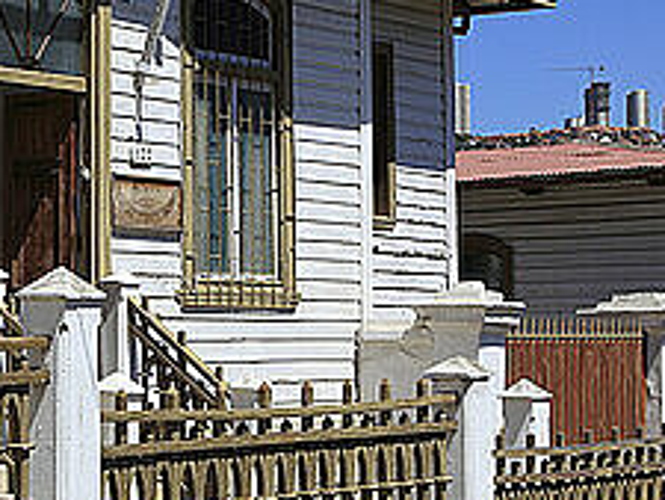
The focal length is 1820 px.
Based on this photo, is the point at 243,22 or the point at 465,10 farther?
the point at 465,10

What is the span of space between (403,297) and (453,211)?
148 centimetres

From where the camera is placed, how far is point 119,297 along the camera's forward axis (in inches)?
498

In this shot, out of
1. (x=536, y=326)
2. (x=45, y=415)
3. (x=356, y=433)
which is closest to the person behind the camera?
(x=45, y=415)

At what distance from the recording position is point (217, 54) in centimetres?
1480

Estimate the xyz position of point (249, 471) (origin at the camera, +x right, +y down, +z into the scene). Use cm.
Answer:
(-39, 103, 851)

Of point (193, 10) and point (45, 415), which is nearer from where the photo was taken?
point (45, 415)

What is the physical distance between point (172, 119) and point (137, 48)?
656 mm

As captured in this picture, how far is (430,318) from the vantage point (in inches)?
587

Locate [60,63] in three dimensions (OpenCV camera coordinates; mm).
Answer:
(-1979, -1359, 13160)

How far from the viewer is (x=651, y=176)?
22289 millimetres

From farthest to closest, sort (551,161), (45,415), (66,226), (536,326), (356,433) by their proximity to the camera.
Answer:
1. (551,161)
2. (536,326)
3. (66,226)
4. (356,433)
5. (45,415)

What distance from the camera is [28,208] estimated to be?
13.7 metres

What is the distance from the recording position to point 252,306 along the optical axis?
14898 mm

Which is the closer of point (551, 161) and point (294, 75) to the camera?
point (294, 75)

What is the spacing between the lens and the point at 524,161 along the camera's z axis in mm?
25520

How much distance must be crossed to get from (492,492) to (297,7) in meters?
6.67

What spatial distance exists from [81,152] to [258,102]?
222cm

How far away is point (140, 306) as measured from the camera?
13251mm

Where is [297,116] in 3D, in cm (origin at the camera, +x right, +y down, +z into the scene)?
(-30, -113, 1550)

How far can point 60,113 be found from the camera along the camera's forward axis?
1350 cm

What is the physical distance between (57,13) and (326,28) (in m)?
3.45

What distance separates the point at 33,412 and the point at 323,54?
8.81 m
